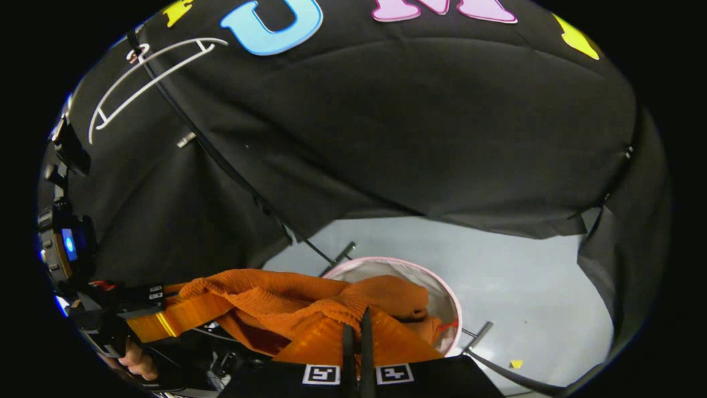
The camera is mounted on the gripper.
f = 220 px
Seen from the camera, of the spot at (365, 334) and the spot at (410, 72) the further one is the spot at (410, 72).
Looking through the camera, the spot at (310, 133) is about 69.5 cm away.
The range from the camera to the spot at (537, 230) is 70.1 cm.
